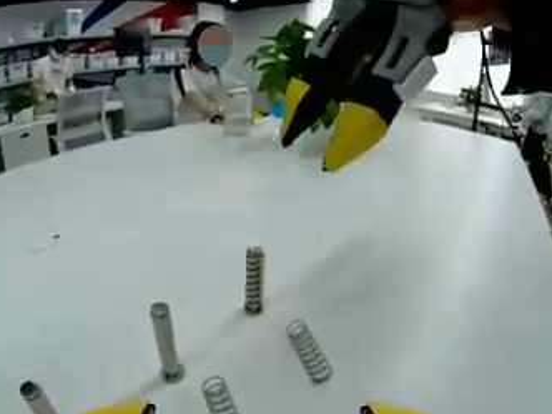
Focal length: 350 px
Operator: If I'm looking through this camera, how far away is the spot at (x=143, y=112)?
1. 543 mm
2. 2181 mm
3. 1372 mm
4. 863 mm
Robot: 2
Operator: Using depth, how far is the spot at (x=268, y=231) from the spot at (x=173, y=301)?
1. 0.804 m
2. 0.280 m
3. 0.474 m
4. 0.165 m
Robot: 4
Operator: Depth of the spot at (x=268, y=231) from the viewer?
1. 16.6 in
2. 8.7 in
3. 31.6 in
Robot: 1
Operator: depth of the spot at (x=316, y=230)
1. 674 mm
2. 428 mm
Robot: 2
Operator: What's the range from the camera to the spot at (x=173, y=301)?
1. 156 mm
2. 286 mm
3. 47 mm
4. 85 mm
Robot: 2
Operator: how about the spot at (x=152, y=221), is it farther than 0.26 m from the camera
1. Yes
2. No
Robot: 1
